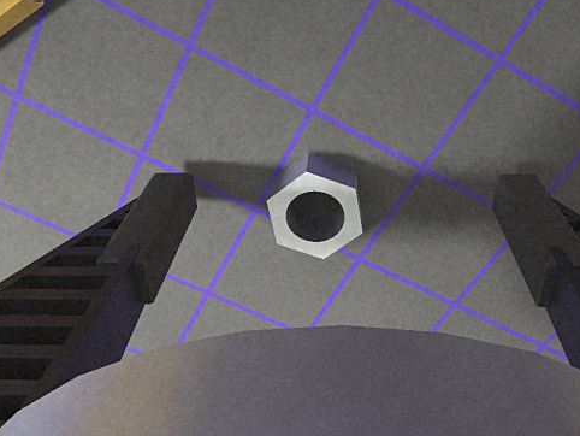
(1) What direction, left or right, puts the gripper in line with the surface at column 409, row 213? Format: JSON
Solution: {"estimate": "right"}
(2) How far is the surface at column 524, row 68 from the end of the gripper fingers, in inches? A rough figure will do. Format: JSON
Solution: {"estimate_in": 2}
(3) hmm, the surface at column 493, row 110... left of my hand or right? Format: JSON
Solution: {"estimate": "right"}
